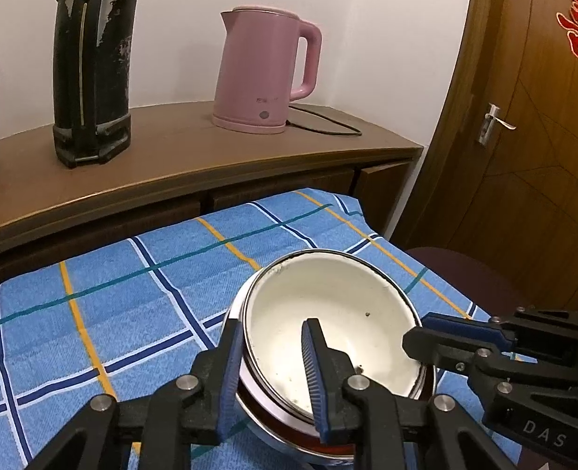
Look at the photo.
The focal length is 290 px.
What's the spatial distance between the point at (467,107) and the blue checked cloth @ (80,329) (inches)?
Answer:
Around 38.3 inches.
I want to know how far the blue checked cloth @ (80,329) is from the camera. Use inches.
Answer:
Around 6.5 inches.
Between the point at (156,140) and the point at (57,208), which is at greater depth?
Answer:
The point at (156,140).
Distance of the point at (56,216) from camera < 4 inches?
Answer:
No.
